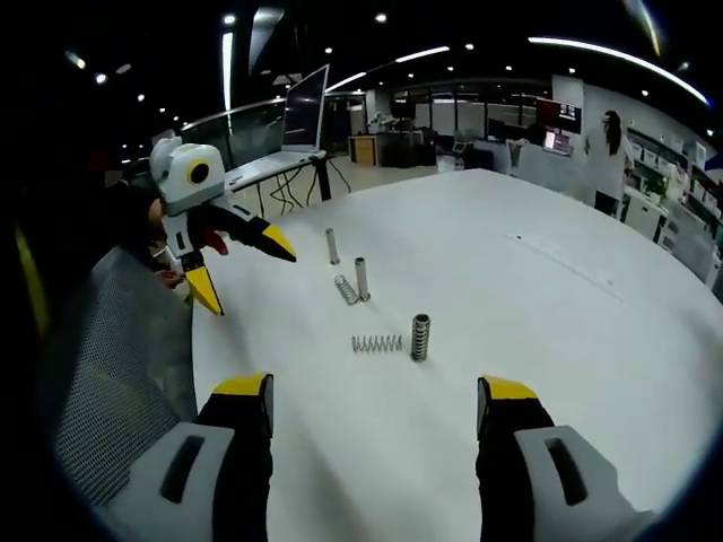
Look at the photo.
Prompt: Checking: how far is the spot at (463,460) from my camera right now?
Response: 13.9 centimetres

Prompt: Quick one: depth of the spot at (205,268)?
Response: 17.7 centimetres

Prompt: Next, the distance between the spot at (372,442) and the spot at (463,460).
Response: 7.7 centimetres

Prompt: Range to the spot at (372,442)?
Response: 16.3 centimetres

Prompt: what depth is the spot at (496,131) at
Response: 388.8 centimetres

